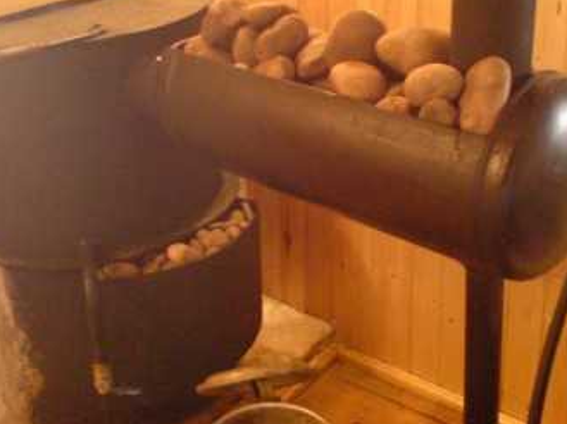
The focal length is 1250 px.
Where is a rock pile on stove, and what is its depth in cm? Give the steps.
Position in the image: (357, 61)
Opposite edges: (202, 23), (505, 99)
Apparent size = sqrt((505 - 202)^2 + (99 - 23)^2) = 312 px
Real size: about 52.4 cm
Depth = focal length * real size / apparent size = 1250 * 52.4 / 312 = 209.9 cm
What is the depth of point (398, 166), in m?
1.879
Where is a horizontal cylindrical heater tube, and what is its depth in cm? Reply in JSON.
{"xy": [398, 159], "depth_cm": 187.9}
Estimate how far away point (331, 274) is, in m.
2.998
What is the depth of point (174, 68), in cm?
222.0
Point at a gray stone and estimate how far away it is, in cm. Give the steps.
Position in the image: (485, 95)
Opposite edges: (473, 131), (497, 57)
Apparent size = sqrt((497 - 473)^2 + (131 - 57)^2) = 78 px
Real size: about 11.7 cm
Depth = focal length * real size / apparent size = 1250 * 11.7 / 78 = 187.5 cm
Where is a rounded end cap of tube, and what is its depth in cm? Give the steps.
Position in the image: (540, 174)
Opposite edges: (514, 278), (566, 76)
Apparent size = sqrt((566 - 514)^2 + (278 - 76)^2) = 209 px
Real size: about 30.6 cm
Depth = focal length * real size / apparent size = 1250 * 30.6 / 209 = 183.0 cm
